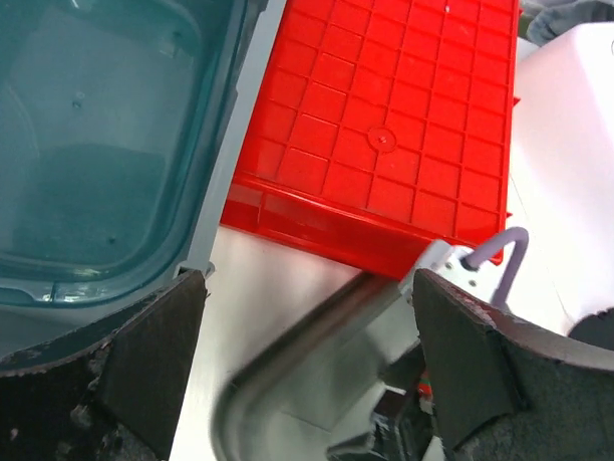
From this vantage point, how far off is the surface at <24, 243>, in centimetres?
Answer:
The depth is 32.9 centimetres.
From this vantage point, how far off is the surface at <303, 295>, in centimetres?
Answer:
The depth is 41.5 centimetres.
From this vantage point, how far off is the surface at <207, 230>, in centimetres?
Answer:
The depth is 22.9 centimetres.
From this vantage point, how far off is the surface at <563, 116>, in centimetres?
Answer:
The depth is 51.0 centimetres.
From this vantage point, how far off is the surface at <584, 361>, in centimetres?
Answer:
The depth is 6.4 centimetres.
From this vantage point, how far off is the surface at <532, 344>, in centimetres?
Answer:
The depth is 7.7 centimetres.
